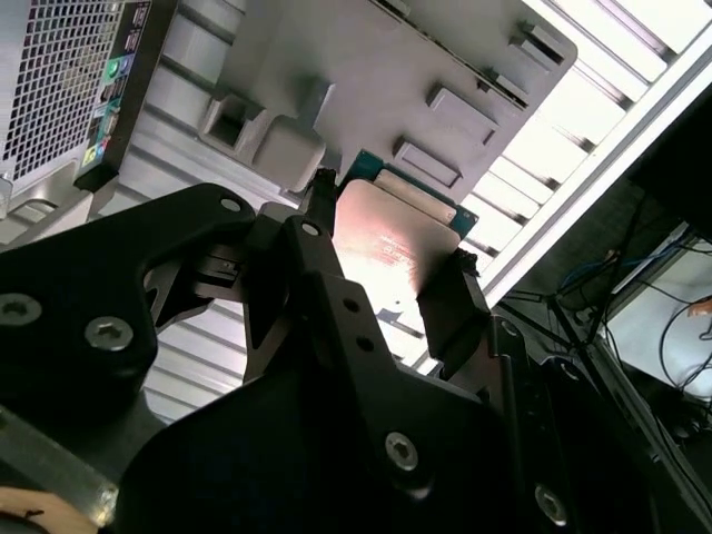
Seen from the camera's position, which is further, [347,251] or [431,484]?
[347,251]

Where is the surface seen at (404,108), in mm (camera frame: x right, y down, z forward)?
(39, -120, 338)

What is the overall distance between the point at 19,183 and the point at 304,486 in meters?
0.272

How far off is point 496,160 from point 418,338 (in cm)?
20.4

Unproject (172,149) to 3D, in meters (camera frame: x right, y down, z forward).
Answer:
(-0.151, -0.096, 0.366)

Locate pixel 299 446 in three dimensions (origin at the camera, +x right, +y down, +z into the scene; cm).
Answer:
(-0.8, 2.7, 6.5)

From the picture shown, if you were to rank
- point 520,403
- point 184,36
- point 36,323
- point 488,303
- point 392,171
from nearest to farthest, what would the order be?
point 36,323
point 520,403
point 392,171
point 184,36
point 488,303

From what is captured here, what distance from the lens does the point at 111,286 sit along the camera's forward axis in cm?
7.1

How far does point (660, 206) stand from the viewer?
126.5 centimetres

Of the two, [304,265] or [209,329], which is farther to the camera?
[209,329]

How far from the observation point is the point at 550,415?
0.284 ft

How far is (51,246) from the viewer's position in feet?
0.237

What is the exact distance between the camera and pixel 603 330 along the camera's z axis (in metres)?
1.188

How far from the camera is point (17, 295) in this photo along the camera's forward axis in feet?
0.204

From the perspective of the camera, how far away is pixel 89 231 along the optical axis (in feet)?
0.258

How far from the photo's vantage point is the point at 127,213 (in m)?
0.087

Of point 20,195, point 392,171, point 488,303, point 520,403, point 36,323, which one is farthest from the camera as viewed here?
point 488,303

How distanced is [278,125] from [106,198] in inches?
8.86

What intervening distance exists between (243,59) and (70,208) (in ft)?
0.531

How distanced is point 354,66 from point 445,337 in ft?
0.835

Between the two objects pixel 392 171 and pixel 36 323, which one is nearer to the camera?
pixel 36 323

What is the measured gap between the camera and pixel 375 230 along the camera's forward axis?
0.140 meters

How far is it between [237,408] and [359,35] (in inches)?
12.16
